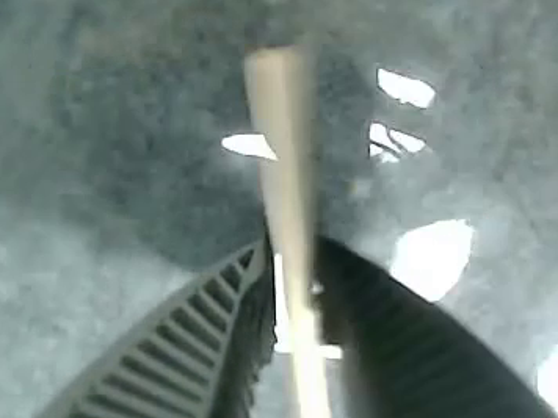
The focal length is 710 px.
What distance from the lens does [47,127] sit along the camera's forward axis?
0.305 feet

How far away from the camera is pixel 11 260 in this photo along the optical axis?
0.104 m

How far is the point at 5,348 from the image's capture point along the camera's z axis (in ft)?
0.369

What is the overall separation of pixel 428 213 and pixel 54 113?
0.056 m

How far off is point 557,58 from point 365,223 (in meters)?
0.037

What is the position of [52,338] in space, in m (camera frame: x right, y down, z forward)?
(-0.034, 0.019, 0.113)

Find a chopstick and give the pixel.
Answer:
(282, 130)

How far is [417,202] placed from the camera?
0.350ft

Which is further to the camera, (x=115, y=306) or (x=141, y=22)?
(x=115, y=306)

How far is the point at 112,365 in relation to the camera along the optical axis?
0.320ft

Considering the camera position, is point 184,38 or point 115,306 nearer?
point 184,38

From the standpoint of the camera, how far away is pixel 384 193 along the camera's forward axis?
10.5 cm

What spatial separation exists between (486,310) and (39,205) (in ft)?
0.242

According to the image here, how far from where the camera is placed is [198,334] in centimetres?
10.3

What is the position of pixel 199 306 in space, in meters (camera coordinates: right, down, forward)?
(-0.012, 0.014, 0.108)

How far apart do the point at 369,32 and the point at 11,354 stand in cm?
7.2

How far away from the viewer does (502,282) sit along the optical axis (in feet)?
0.387
